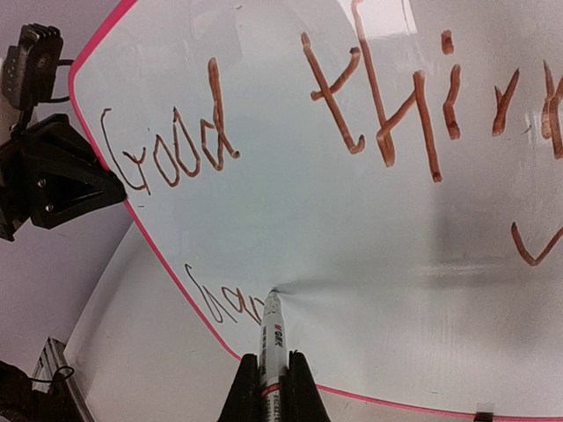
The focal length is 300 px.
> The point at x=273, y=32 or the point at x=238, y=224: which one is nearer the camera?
The point at x=273, y=32
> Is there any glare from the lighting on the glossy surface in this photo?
Yes, a bright patch of glare reflects off the surface near the top of the photo.
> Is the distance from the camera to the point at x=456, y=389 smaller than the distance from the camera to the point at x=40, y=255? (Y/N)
Y
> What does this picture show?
A black gripper holds a white pen-like marker against a white board with a pinkish-red edge and brown handwriting, while another black device is visible at the left.
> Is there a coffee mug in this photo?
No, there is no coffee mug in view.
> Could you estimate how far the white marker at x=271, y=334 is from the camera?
0.109 m
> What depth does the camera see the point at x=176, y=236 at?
0.183 m
